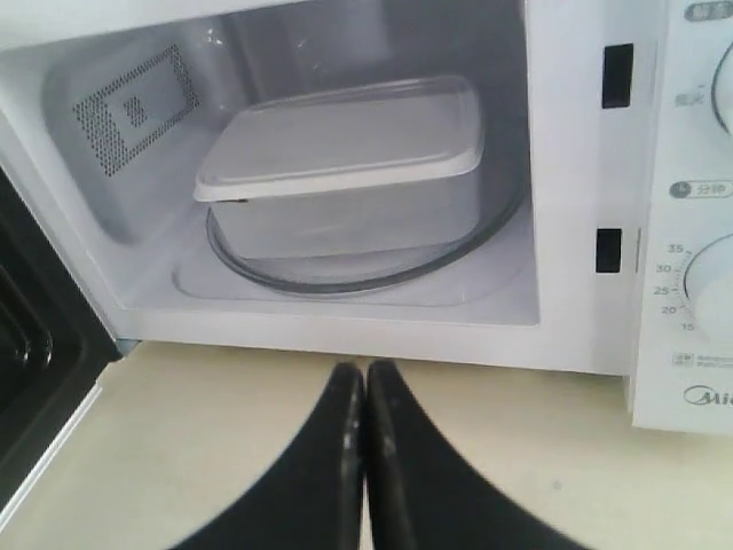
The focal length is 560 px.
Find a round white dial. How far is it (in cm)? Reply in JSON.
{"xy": [708, 277], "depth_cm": 20.8}
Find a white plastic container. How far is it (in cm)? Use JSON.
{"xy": [355, 171], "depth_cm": 32.5}
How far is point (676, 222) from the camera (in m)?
0.208
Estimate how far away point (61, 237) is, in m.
0.358
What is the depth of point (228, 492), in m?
0.324
